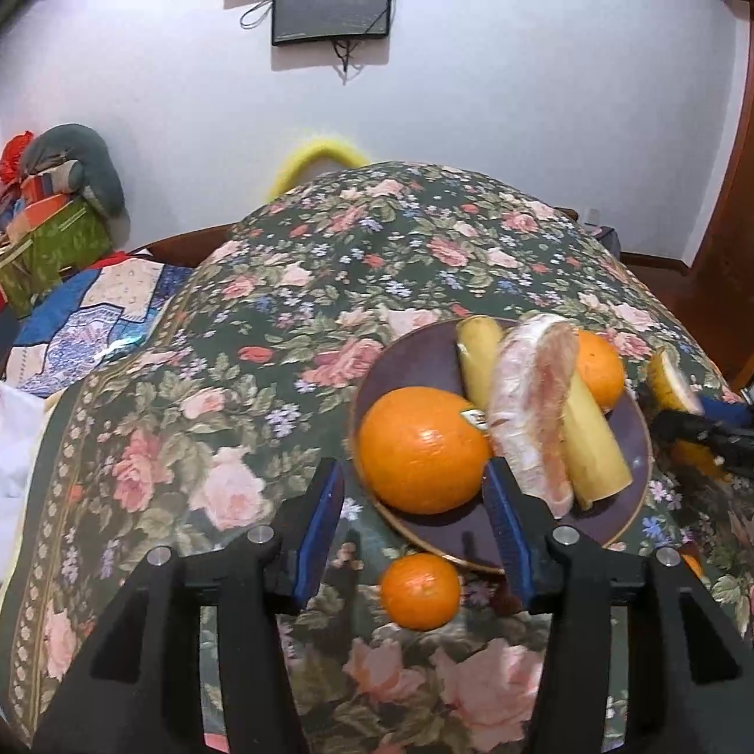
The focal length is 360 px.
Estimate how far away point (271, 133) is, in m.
1.017
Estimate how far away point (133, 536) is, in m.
0.137
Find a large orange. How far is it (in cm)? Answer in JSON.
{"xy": [423, 449], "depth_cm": 15.0}
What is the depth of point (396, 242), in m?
0.404
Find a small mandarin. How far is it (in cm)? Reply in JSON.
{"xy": [420, 592], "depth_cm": 13.0}
